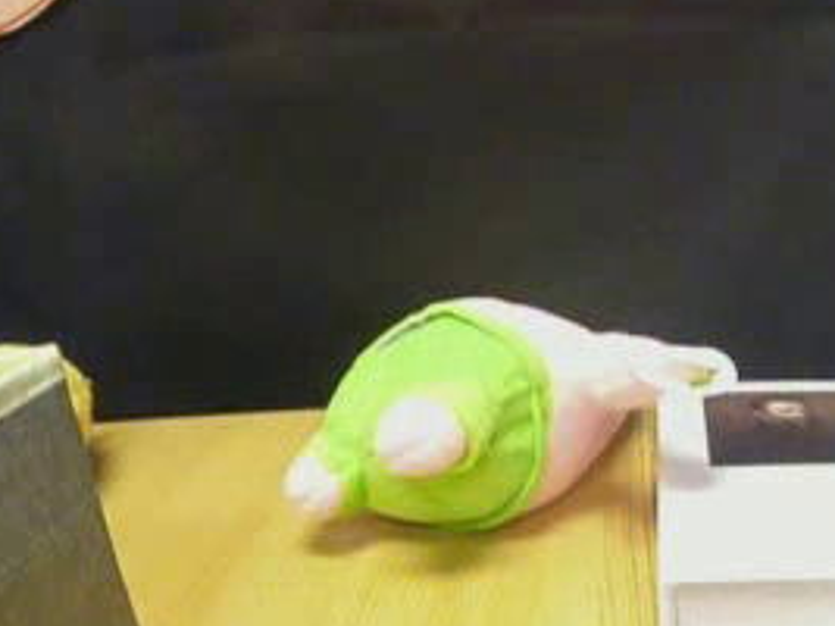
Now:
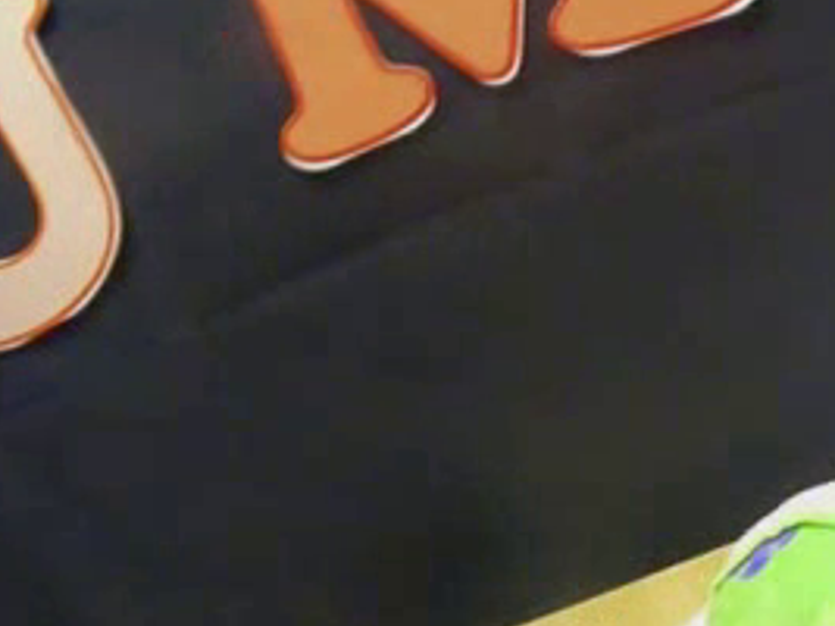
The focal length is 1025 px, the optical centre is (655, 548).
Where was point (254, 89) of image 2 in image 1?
out of view
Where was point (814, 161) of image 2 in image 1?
[684, 82]
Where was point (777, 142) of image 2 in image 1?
[656, 55]
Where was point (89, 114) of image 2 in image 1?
out of view
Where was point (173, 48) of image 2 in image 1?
out of view
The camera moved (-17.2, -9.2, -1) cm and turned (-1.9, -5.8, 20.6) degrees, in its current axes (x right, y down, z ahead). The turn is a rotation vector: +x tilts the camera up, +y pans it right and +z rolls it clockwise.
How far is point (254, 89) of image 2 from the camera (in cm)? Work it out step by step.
In image 1: out of view, so can't triangulate
Estimated depth ≈ 63.3 cm
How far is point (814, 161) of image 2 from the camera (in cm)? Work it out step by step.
In image 1: (684, 82)
Lens distortion: too large to triangulate
Estimated depth ≈ 69.3 cm
